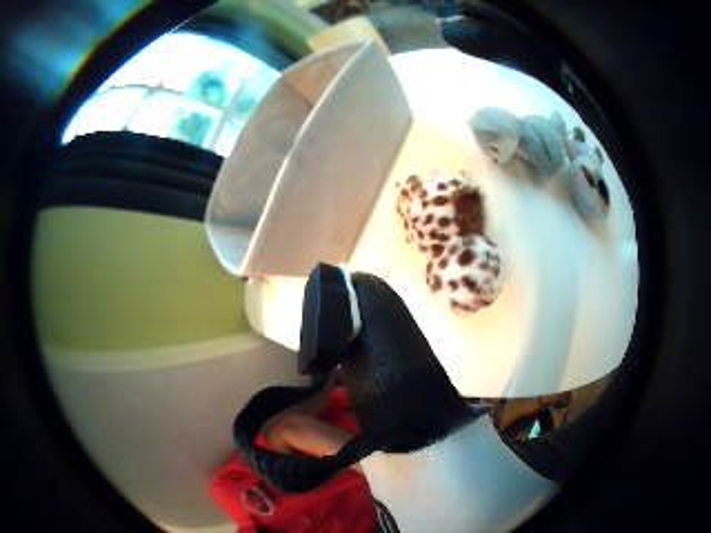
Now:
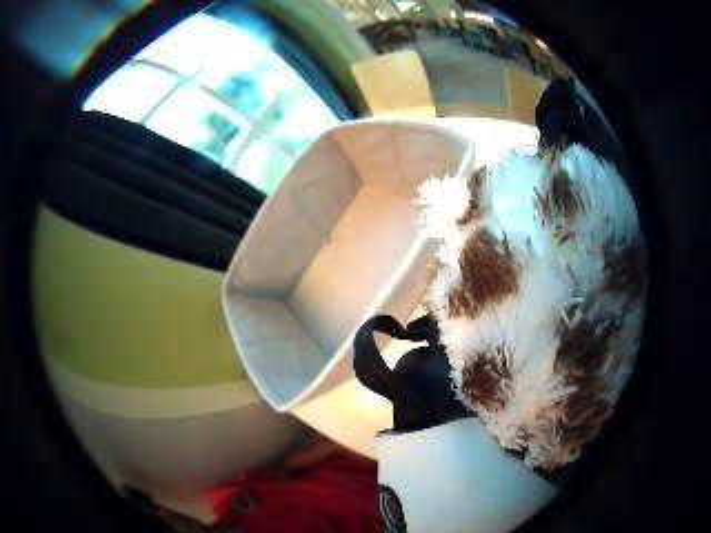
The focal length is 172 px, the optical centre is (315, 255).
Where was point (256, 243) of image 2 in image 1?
[232, 172]
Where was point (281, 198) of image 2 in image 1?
[248, 133]
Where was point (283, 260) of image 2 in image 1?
[259, 189]
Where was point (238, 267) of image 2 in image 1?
[218, 196]
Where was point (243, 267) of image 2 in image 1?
[222, 196]
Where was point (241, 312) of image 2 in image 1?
[222, 233]
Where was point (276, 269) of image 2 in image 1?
[254, 198]
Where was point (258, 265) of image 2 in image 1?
[237, 194]
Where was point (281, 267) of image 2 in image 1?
[258, 196]
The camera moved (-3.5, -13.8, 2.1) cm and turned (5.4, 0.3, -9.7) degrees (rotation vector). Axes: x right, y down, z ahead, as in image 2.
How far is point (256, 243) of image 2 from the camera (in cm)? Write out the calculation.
In image 1: (232, 172)
Lens distortion: too large to triangulate
Depth ≈ 29.2 cm
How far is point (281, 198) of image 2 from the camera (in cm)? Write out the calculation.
In image 1: (248, 133)
Lens distortion: too large to triangulate
Depth ≈ 28.3 cm
